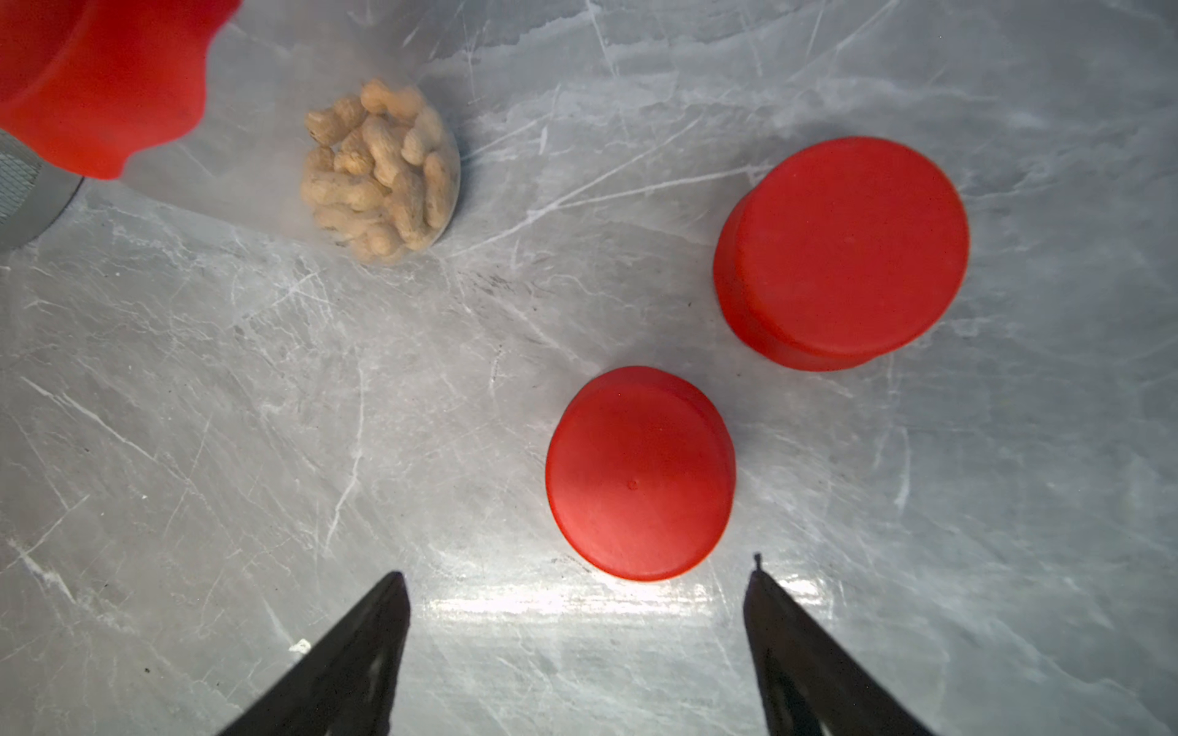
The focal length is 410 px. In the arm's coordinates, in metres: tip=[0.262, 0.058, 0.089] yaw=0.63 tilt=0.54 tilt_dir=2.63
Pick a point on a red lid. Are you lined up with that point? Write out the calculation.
Red lid: at (640, 473)
Spot straight below the gripper: (612, 521)
Offset right in the image: about 0.009 m
Offset up in the image: about 0.016 m
Image right, in the arm's axes = (cos(yaw), sin(yaw)) = (cos(0.63), sin(0.63)) = (0.808, 0.589)
Image up, in the arm's axes = (-sin(yaw), cos(yaw)) = (-0.589, 0.808)
Move = offset right * image right + offset up * image up = 0.009 * (0.808, 0.589) + 0.016 * (-0.589, 0.808) = (-0.002, 0.018) m
Goal = tip + move = (0.262, 0.058) + (-0.002, 0.018) = (0.260, 0.076) m
Length of the move = sqrt((-0.002)^2 + 0.018^2) = 0.018 m
Lined up (within 0.02 m)? 0.018 < 0.02, so yes
